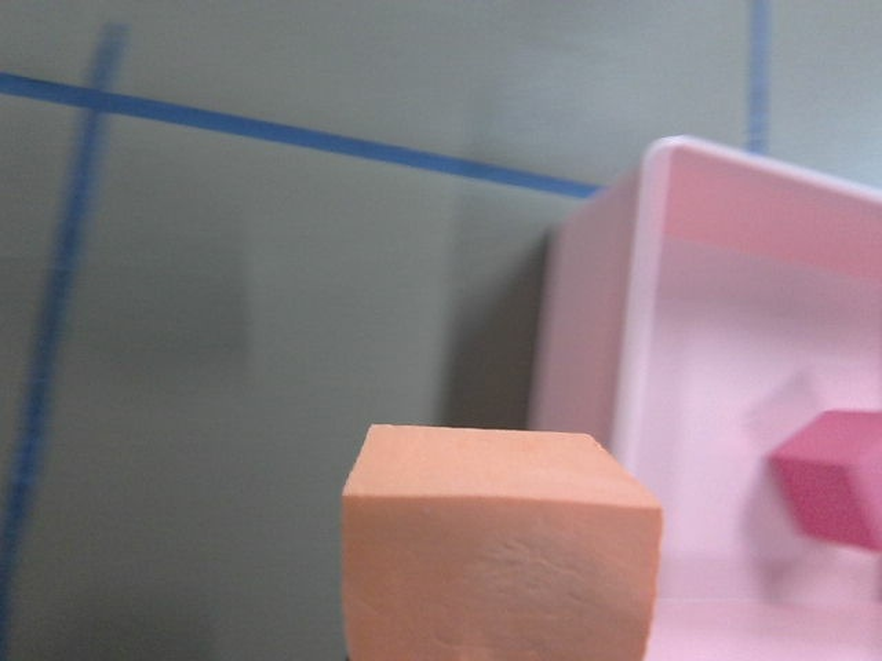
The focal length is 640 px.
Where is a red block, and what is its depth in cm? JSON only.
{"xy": [828, 464], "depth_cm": 37.9}
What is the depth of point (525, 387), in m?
0.369
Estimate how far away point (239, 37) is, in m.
0.336
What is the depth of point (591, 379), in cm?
30.2
